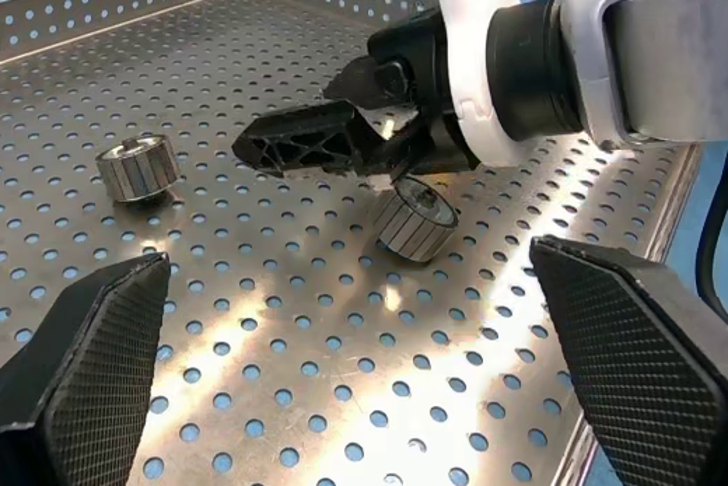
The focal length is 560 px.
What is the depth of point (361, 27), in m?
0.453
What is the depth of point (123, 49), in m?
0.385
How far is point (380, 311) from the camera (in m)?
0.220
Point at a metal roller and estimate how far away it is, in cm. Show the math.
Location: (139, 167)
Edges: (102, 178), (173, 157)
Size in the image = sqrt((173 - 102)^2 + (178 - 157)^2) = 74 px
True size: about 3.4 cm
Distance from the camera = focal length * true size / size in the image = 560 * 3.4 / 74 = 25.7 cm
